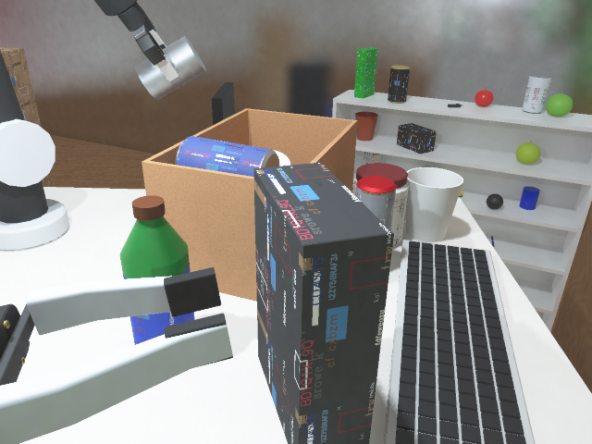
The spot at x=41, y=245 and the keyboard @ x=452, y=353: which is further from the camera? -> the spot at x=41, y=245
In this picture, how far from the camera is the box @ x=319, y=302? -> about 342 mm
What depth does the camera see the cup @ x=431, y=203 at? -> about 745 mm
What distance is the spot at x=230, y=356 from the camera at? -> about 275 mm
Which of these two is further from the camera: the spot at x=330, y=207, the mug @ x=180, y=64? -> the mug @ x=180, y=64
If you measured straight from the cup @ x=431, y=203 to the mug @ x=180, y=64 with a ruler, what would you get? -> about 512 mm
Is the spot at x=314, y=437 nearer to the point the photo was taken from than the spot at x=84, y=350? -> yes
depth of the spot at x=182, y=261 -> about 491 mm
